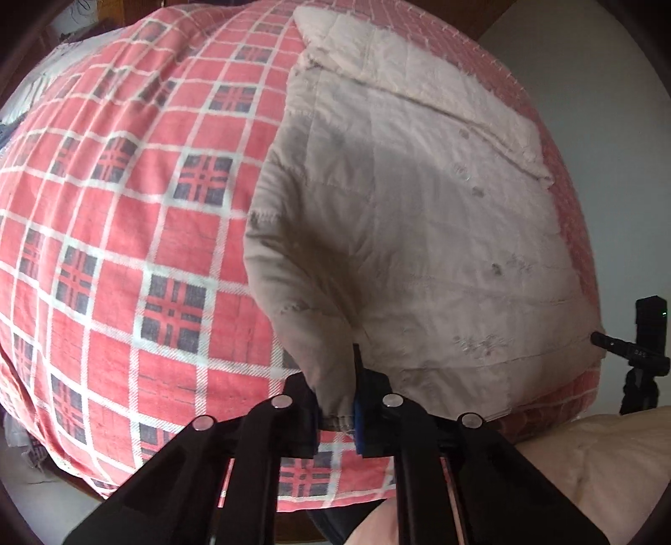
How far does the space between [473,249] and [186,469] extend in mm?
255

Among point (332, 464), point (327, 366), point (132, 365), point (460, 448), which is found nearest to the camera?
point (460, 448)

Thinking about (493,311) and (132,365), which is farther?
(493,311)

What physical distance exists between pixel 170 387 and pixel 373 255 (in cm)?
16.5

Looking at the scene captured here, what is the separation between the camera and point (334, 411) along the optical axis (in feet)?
0.278

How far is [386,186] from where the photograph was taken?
19.6 centimetres

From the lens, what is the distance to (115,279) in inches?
5.07

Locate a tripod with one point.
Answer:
(646, 356)

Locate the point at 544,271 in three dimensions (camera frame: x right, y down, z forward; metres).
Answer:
(0.290, -0.020, 0.268)

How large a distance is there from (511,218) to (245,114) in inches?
12.69

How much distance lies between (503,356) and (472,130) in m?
0.307

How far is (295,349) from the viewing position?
101 millimetres

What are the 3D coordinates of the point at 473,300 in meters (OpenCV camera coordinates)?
(0.122, 0.014, 0.203)

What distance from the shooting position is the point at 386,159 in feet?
0.671

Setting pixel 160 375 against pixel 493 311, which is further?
pixel 493 311

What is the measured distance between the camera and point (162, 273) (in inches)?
5.59

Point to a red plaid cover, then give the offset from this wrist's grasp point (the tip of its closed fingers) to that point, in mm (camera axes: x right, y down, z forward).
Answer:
(126, 235), offset (-149, -70, 5)

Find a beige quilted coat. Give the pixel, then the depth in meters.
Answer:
(420, 218), 0.201 meters

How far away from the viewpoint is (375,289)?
17.7 centimetres

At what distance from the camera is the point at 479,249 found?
220 mm
